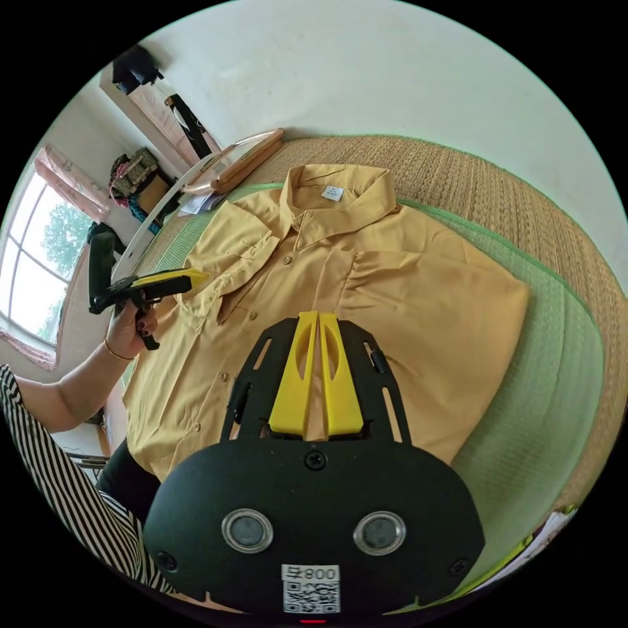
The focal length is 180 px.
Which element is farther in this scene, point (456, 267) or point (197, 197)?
point (197, 197)

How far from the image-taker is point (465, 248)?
0.825ft

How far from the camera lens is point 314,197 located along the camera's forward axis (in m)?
0.387

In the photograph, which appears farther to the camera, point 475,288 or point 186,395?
point 186,395

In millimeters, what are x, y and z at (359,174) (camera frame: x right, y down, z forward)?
(88, -308, 311)

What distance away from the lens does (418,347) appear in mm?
243

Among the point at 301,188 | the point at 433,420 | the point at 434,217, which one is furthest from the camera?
the point at 301,188

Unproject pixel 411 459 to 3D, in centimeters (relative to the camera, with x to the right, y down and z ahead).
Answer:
(3.0, 4.4, 4.4)

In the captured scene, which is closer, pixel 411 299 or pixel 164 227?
pixel 411 299

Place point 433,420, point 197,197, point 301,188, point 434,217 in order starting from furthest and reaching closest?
point 197,197 > point 301,188 > point 434,217 > point 433,420

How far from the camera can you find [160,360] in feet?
1.349

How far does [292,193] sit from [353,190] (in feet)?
0.571

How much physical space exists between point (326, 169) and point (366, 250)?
249mm

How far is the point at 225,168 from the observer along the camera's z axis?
561mm

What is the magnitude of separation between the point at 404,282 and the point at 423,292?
3.5cm

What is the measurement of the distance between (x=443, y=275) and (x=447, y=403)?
7.89 inches

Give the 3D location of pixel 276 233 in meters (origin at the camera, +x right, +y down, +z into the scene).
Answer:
(-0.099, -0.204, 0.399)

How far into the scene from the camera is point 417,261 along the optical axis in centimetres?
27.2

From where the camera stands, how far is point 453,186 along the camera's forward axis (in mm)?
291

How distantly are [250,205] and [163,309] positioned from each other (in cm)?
41.8

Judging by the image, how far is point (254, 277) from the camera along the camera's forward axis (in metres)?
0.386

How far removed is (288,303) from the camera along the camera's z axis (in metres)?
0.328

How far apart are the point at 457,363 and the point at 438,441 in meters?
0.115
